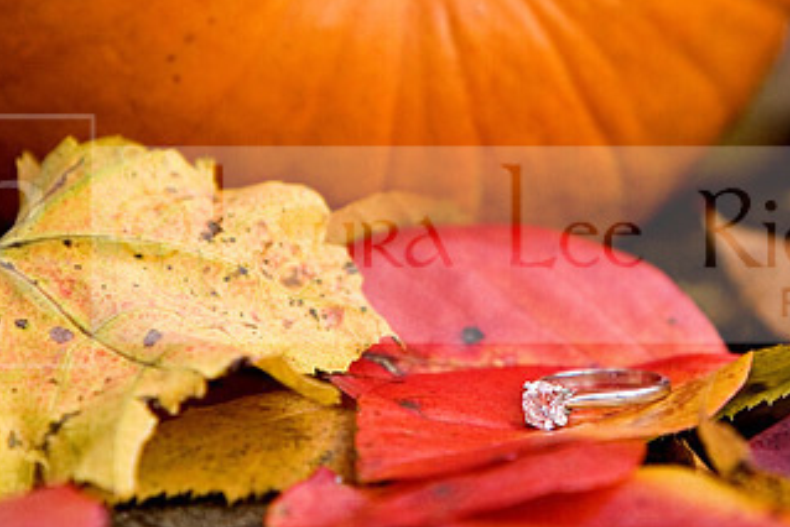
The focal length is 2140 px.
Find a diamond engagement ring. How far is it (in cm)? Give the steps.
Location: (588, 392)
Edge pixels: (523, 404), (667, 379)
Size in the image = sqrt((667 - 523)^2 + (404 - 379)^2) = 146 px
Real size: about 2.1 cm
Distance = focal length * real size / size in the image = 2140 * 2.1 / 146 = 30.8 cm
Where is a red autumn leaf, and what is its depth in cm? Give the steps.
Location: (494, 414)
Edge pixels: (355, 434), (741, 384)
Size in the image = sqrt((741 - 355)^2 + (434 - 384)^2) = 389 px
Real size: about 5.5 cm
Distance = focal length * real size / size in the image = 2140 * 5.5 / 389 = 30.3 cm
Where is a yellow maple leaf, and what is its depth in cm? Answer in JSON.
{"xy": [95, 317], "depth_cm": 30.9}
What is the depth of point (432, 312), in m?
0.345
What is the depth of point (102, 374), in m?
0.298
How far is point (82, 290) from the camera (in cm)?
31.4
